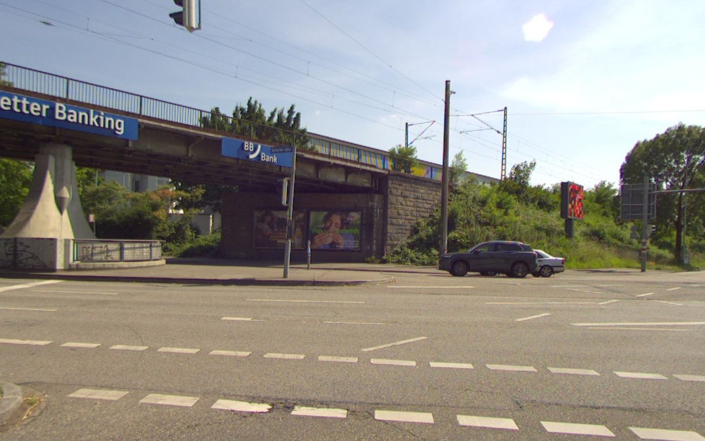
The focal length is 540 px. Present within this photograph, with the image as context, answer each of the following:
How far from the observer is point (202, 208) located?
6093 cm

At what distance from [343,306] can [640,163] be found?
50819 mm

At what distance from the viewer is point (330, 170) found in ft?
114

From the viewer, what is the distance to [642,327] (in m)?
9.93

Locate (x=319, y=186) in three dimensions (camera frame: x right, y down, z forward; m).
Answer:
(-2.44, -2.38, 38.96)

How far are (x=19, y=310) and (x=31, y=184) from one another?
1231 cm

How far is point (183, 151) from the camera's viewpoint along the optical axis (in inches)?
1023

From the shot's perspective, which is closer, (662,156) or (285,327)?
(285,327)

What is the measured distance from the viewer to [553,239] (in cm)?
4226

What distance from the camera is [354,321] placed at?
9.82 m

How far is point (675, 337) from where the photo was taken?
29.2 feet

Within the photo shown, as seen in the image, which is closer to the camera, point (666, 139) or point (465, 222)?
point (465, 222)

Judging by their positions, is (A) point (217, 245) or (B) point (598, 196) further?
(B) point (598, 196)

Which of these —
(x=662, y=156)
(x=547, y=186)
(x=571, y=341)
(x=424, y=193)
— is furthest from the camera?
(x=547, y=186)

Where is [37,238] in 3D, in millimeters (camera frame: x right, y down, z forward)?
(-10277, 560, 16743)

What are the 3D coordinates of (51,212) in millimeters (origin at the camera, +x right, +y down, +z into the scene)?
(-11895, -328, 20387)

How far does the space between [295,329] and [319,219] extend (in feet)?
94.2

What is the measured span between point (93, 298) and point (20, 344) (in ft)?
17.6

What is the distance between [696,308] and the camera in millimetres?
13114

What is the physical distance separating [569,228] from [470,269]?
23.0m

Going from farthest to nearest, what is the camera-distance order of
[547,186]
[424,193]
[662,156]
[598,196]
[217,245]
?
[598,196] → [547,186] → [662,156] → [424,193] → [217,245]

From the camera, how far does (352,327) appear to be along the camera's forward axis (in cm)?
902

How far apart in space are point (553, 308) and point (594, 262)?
98.6 feet
